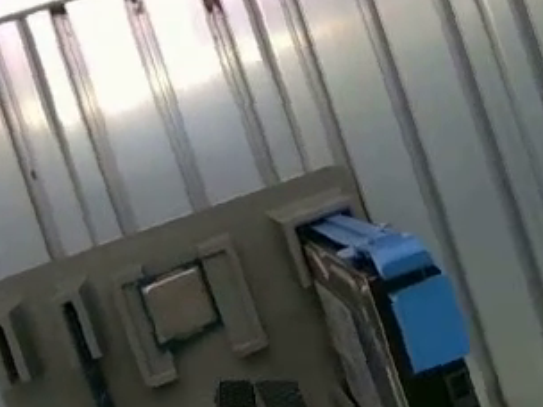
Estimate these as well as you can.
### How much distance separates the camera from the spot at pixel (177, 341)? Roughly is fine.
370 millimeters

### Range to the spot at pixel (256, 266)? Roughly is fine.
373 millimeters

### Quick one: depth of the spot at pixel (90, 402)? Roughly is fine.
367 millimeters

